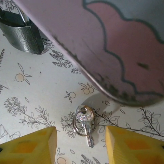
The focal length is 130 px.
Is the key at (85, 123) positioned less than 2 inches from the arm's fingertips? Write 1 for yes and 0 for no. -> 1
